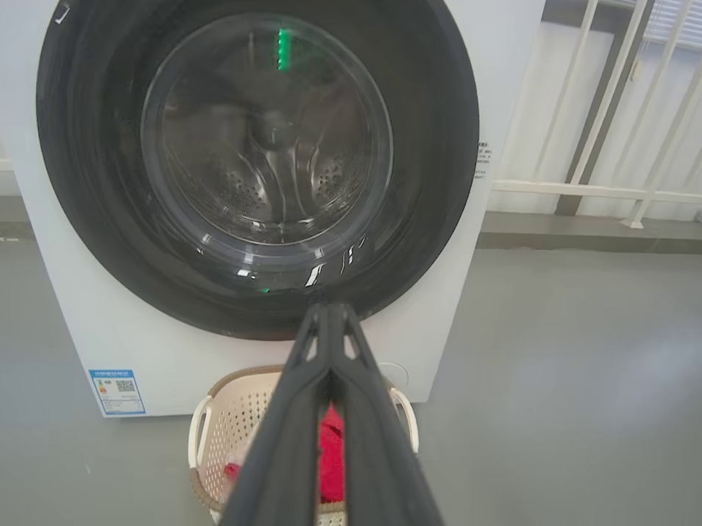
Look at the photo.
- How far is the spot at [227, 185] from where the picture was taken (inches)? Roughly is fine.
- 19 in
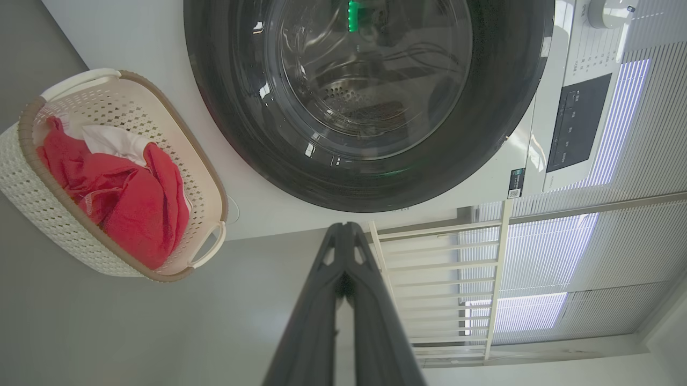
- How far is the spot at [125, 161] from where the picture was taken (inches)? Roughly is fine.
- 16 in
